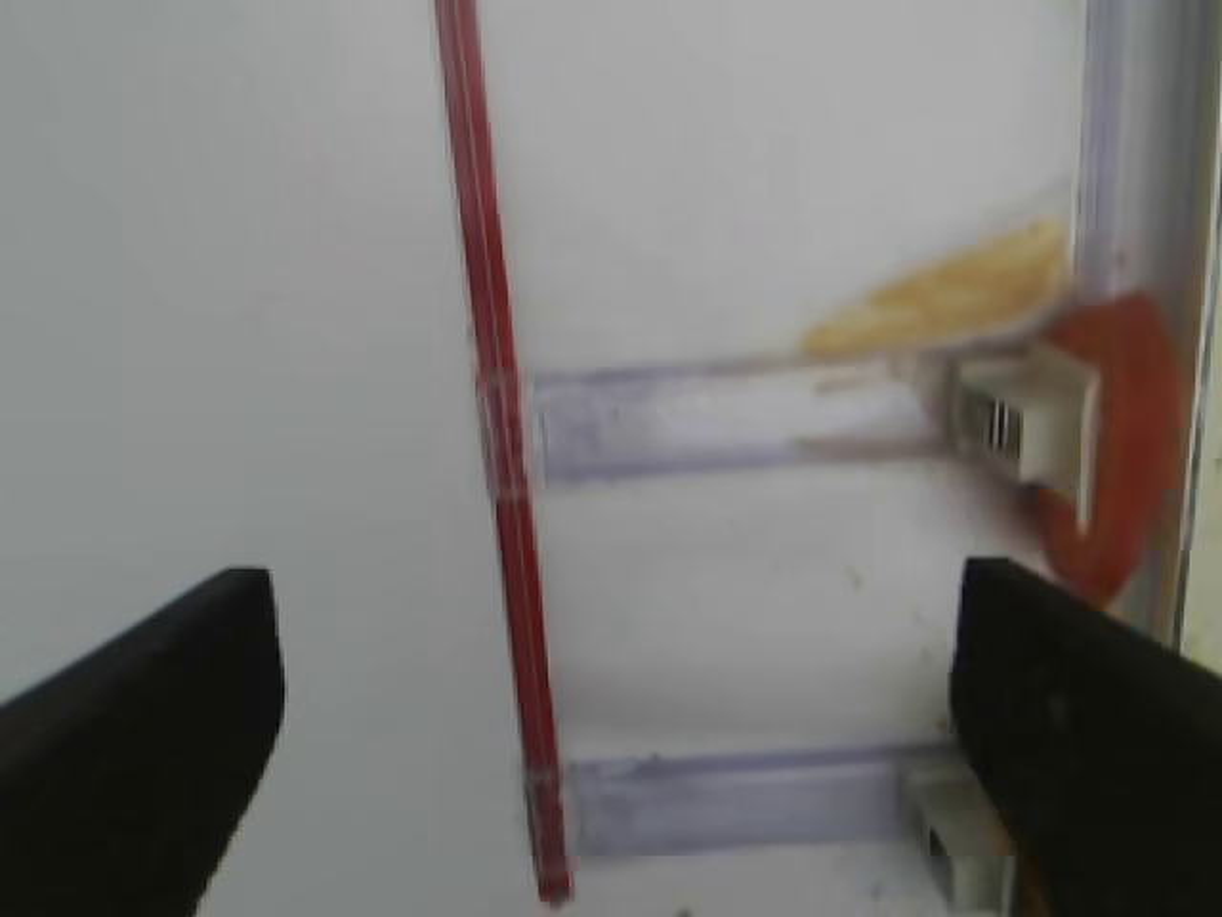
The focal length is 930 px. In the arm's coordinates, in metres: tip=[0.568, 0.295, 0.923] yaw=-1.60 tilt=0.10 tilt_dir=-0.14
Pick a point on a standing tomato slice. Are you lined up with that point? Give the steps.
Standing tomato slice: pixel (1117, 442)
Spot straight below the gripper: (605, 368)
Error right in the picture ≈ 0.121 m
Error up in the picture ≈ -0.007 m
Picture right, in the arm's axes = (cos(yaw), sin(yaw)) = (cos(-1.60), sin(-1.60)) = (-0.029, -1.000)
Picture up, in the arm's axes = (-sin(yaw), cos(yaw)) = (1.000, -0.029)
Move = error right × picture right + error up × picture up = 0.121 × (-0.029, -1.000) + (-0.007) × (1.000, -0.029) = (-0.011, -0.121) m
Target = tip + move = (0.568, 0.295) + (-0.011, -0.121) = (0.557, 0.174) m
Distance to move = √((-0.011)² + (-0.121)²) = 0.121 m
Lined up (within 0.02 m)? 0.121 ≥ 0.02, so no
